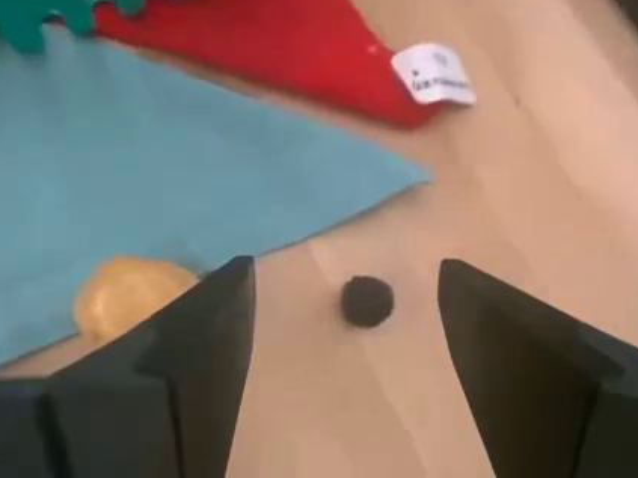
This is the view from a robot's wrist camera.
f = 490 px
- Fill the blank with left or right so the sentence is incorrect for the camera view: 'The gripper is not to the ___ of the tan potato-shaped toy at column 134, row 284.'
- right
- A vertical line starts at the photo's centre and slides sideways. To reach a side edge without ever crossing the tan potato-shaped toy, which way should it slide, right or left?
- right
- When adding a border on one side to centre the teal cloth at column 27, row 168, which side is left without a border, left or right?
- right
